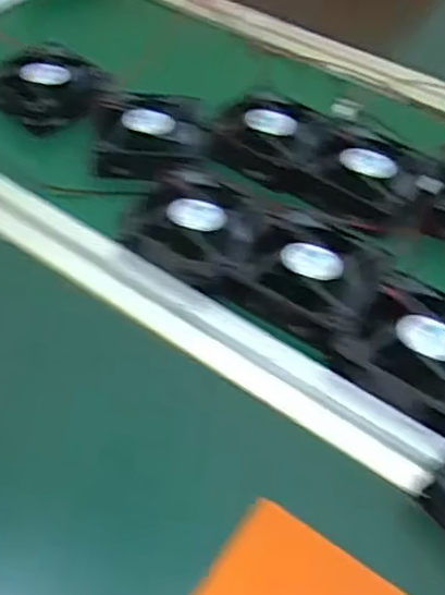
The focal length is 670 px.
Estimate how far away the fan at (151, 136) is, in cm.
52.2
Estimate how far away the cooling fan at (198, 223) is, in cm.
45.1
